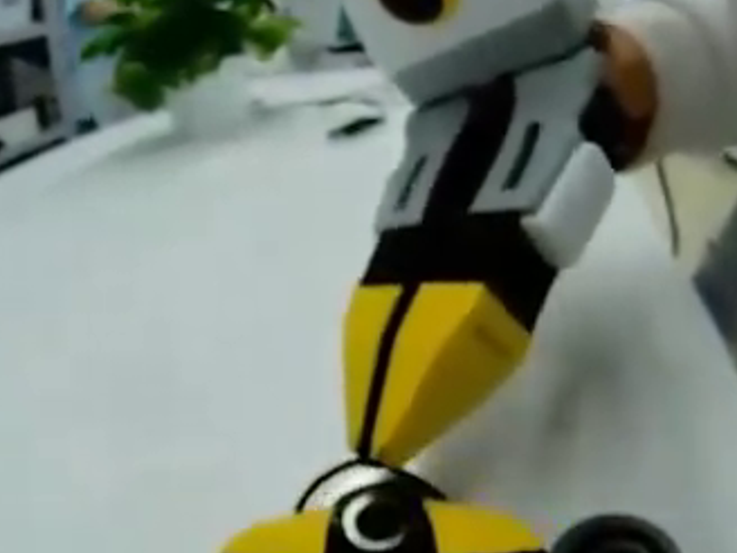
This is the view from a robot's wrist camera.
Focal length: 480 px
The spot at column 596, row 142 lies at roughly 12 centimeters from the camera.
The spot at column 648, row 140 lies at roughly 17 centimeters from the camera.
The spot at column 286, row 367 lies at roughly 21 centimeters from the camera.
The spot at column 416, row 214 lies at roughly 15 centimeters from the camera.
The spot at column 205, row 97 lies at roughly 71 centimeters from the camera.
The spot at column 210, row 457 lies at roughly 17 centimeters from the camera.
